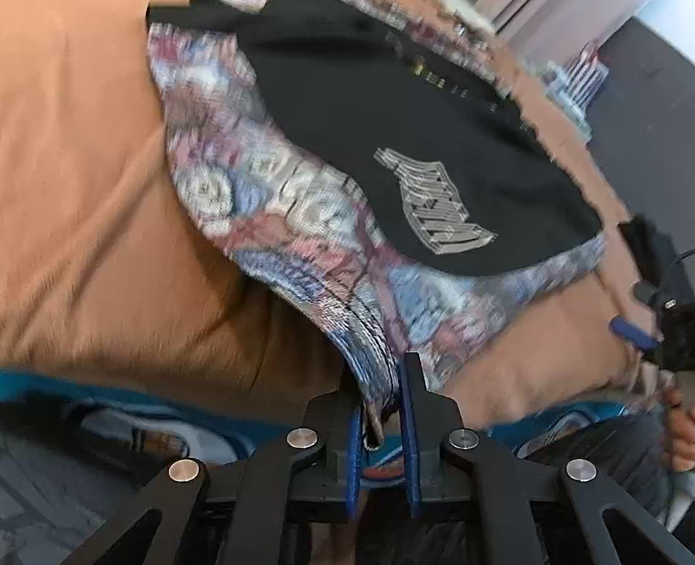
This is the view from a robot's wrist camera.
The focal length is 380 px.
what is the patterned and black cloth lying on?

it's lying on a wrinkled orange-brown fabric surface.

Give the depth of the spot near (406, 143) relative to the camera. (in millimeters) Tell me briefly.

262 millimeters from the camera.

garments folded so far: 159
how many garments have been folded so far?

159 garments

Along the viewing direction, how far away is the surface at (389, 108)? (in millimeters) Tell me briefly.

274 millimeters.

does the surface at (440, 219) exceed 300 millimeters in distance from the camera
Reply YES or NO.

NO

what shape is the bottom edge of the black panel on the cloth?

it's curved, like a rounded arc.

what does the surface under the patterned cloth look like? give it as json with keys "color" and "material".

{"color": "orange-brown", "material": "fabric"}

